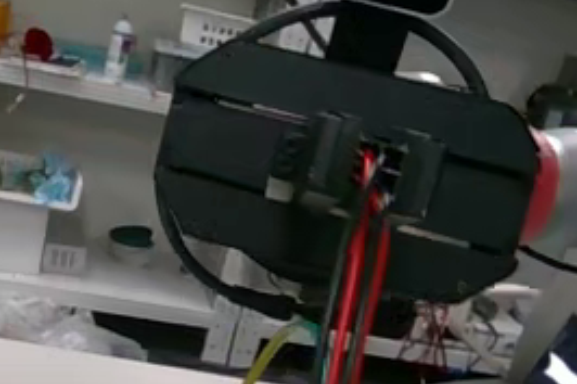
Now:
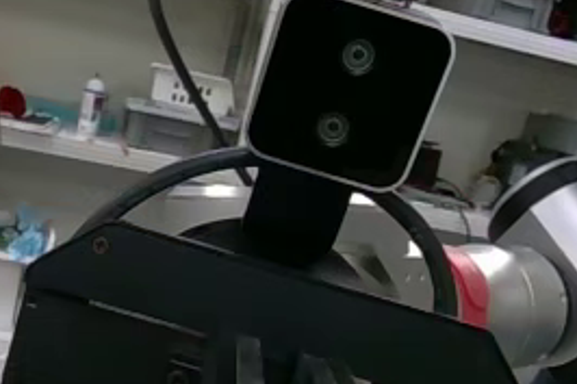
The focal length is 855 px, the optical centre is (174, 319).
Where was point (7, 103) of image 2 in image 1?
[34, 45]
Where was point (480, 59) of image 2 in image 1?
[519, 0]
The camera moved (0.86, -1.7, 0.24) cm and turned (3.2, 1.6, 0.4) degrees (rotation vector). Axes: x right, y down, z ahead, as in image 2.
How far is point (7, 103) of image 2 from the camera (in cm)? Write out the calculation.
Same point in image 1: (34, 45)
Lens distortion: small
Without the rotation = (34, 45) rotated by (-3.2, -1.6, -0.4) degrees = (10, 97)
Shift in y = 97 - 103 = -6 px, too small to triangulate
Depth by eye ≈ 243.1 cm
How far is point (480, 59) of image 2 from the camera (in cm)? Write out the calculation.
Same point in image 1: (519, 0)
Lens distortion: small
Without the rotation = (519, 0) rotated by (-3.2, -1.6, -0.4) degrees = (483, 54)
Shift in y = 54 - 59 = -5 px, too small to triangulate
Depth by eye ≈ 289.8 cm
